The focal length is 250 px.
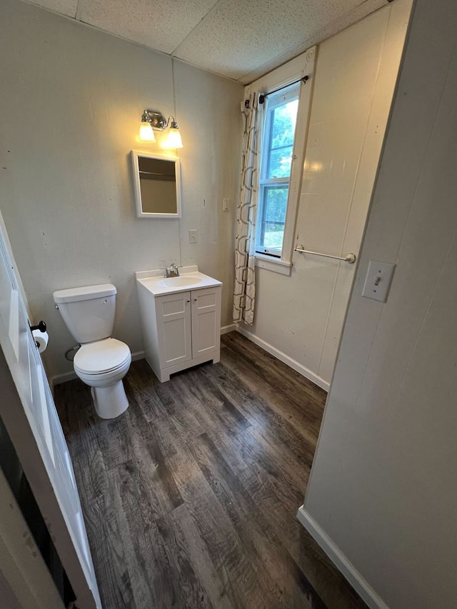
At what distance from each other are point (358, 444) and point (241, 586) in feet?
2.48

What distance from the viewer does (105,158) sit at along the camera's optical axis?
1.80 m

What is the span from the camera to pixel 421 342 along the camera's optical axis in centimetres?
68

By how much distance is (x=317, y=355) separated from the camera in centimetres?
210

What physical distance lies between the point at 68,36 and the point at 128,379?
2384 millimetres

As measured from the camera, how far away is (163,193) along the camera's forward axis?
210 cm

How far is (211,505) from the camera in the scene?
4.11 feet

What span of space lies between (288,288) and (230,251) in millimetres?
799

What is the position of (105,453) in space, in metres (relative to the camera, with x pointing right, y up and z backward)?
(-0.75, -0.90, -1.50)

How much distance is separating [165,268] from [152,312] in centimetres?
52

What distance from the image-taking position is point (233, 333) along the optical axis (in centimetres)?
300

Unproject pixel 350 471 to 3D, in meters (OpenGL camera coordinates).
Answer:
(0.47, -0.64, -0.95)

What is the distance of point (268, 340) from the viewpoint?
2.59m

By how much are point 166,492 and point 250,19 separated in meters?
2.69

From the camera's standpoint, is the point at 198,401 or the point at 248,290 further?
the point at 248,290

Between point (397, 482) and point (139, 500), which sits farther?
point (139, 500)

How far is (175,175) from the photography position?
2.10 metres

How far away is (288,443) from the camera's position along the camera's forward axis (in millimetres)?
1594

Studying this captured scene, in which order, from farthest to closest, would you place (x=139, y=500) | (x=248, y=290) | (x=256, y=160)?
1. (x=248, y=290)
2. (x=256, y=160)
3. (x=139, y=500)

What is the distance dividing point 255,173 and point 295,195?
20.1 inches

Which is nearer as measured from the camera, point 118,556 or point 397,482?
point 397,482

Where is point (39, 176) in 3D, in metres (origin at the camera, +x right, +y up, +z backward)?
(-1.24, 0.84, -1.62)

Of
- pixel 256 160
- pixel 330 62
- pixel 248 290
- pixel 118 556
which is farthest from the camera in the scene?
pixel 248 290
